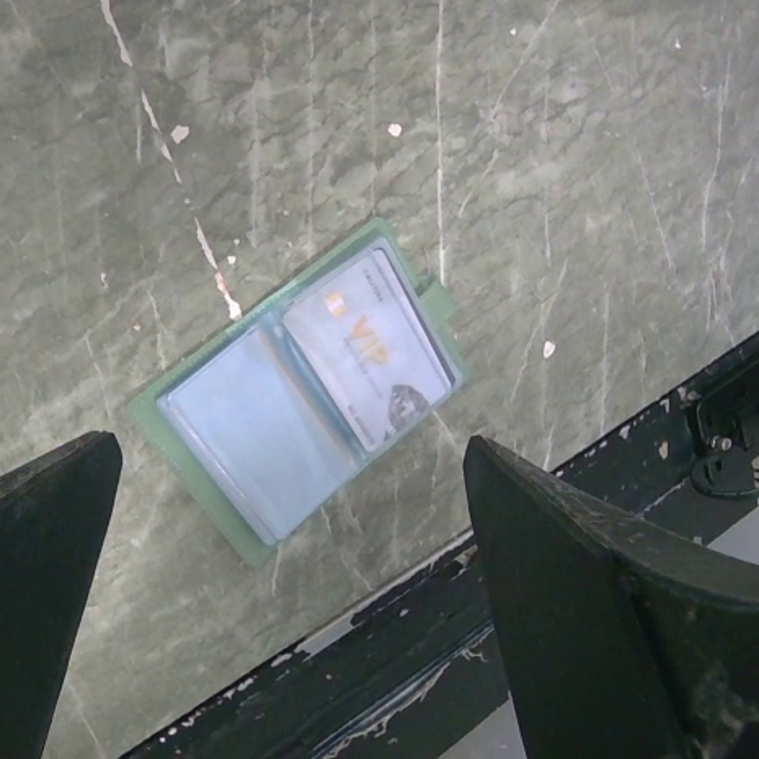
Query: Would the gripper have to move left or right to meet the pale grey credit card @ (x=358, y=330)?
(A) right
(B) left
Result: A
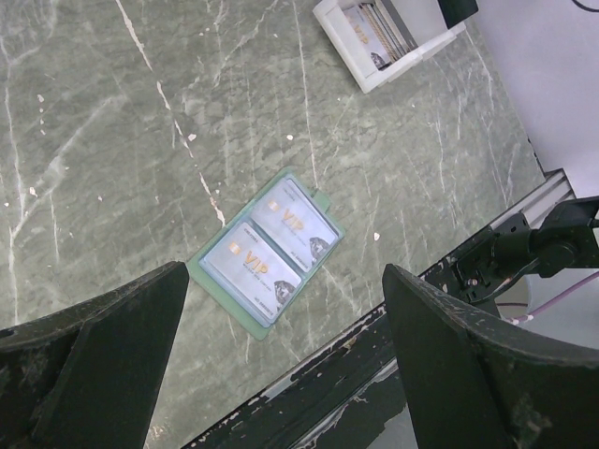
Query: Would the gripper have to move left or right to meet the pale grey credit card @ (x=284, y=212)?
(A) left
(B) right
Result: A
